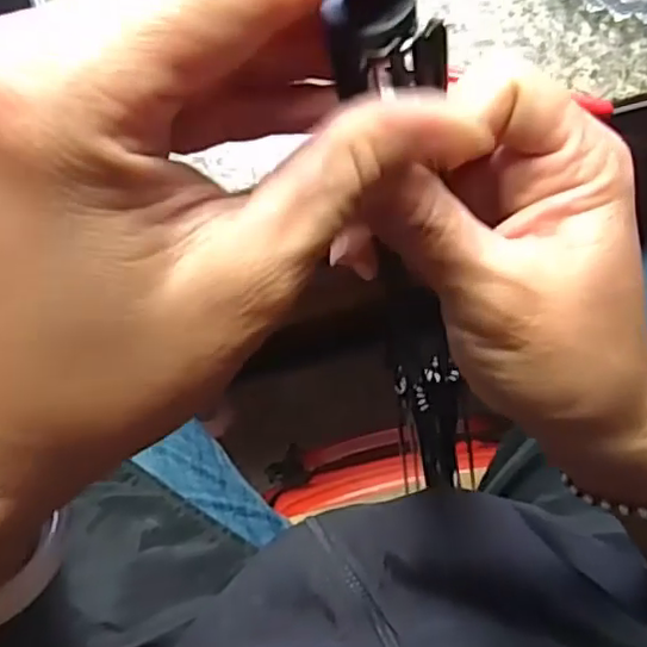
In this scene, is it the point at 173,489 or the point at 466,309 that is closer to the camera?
the point at 466,309

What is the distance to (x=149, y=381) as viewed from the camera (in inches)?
4.94

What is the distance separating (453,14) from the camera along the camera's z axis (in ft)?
1.26

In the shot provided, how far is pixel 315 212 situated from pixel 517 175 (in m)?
0.08

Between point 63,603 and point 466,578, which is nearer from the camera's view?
point 466,578

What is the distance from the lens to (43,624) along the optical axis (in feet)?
1.60

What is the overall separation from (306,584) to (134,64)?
1.183 ft

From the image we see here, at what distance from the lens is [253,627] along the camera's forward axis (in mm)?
428

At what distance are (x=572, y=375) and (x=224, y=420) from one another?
0.82 metres

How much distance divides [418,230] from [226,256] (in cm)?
5.8

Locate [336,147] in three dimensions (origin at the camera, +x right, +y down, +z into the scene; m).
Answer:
(0.002, -0.033, 0.129)

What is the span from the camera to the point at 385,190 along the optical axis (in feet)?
0.52

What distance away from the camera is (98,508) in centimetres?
49.0

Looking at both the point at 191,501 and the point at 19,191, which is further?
the point at 191,501

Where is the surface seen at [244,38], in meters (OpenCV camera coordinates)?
(-0.013, -0.047, 0.111)

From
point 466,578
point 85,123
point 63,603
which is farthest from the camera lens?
point 63,603

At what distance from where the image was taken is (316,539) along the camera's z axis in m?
0.43

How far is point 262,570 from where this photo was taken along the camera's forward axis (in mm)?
446

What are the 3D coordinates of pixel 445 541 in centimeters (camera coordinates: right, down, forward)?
(6.3, 11.0, 37.4)

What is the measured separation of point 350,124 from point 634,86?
1.006 ft

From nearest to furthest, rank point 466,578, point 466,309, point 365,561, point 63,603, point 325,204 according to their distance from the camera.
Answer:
point 325,204, point 466,309, point 466,578, point 365,561, point 63,603

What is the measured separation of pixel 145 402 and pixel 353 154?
0.06 metres

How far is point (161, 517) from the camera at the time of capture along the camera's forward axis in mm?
489
